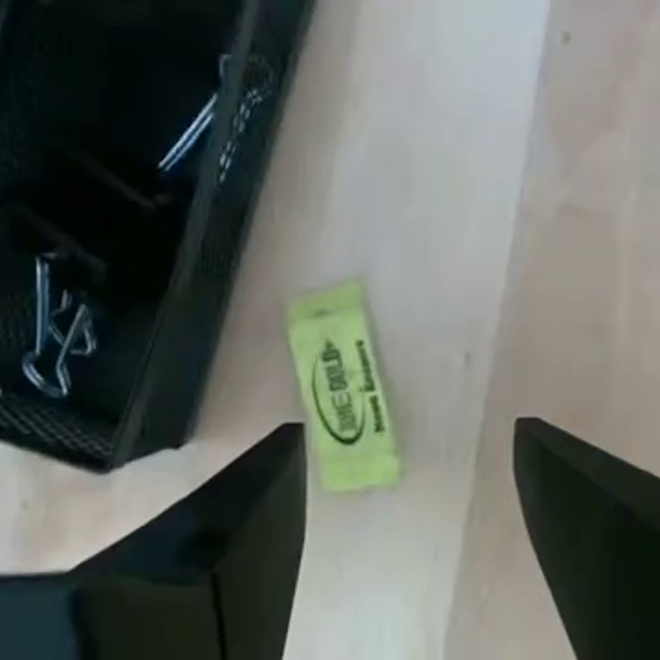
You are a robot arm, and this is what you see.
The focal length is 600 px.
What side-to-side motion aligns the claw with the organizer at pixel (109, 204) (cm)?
7 cm left
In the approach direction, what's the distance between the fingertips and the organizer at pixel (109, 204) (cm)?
5 cm
